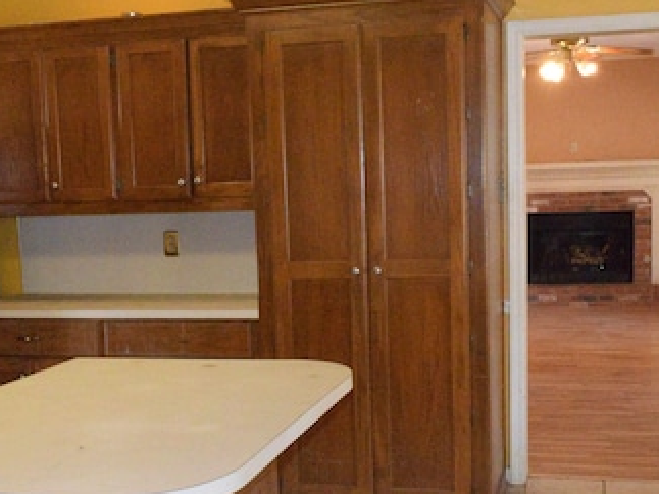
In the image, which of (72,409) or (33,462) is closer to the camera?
(33,462)

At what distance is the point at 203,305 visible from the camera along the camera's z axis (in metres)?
4.28

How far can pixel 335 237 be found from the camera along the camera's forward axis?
12.6ft

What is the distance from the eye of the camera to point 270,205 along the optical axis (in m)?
3.89

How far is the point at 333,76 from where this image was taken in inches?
149

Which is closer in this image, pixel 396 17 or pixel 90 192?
pixel 396 17

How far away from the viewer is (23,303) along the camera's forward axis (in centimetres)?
461

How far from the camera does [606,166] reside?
412 inches

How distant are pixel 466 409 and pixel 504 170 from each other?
3.54 ft

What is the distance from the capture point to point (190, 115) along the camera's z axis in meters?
4.29

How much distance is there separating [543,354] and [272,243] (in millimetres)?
4291

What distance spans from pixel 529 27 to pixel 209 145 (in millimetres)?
1442

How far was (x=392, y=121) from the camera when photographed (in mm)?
3741

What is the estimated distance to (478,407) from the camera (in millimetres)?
3740

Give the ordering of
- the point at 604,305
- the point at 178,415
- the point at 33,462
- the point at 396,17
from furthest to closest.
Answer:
the point at 604,305, the point at 396,17, the point at 178,415, the point at 33,462

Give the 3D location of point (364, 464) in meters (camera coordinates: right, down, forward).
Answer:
(0.14, 0.86, 3.87)

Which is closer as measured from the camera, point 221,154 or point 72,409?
point 72,409

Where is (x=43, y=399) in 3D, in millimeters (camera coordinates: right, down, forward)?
(-700, 373, 2393)

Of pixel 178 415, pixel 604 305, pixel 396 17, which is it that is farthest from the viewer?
pixel 604 305

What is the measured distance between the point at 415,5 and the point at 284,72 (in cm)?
56

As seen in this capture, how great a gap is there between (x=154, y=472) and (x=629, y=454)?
3630 mm

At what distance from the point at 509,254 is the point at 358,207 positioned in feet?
2.79

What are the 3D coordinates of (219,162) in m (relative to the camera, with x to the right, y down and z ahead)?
(-0.47, -0.36, 4.27)
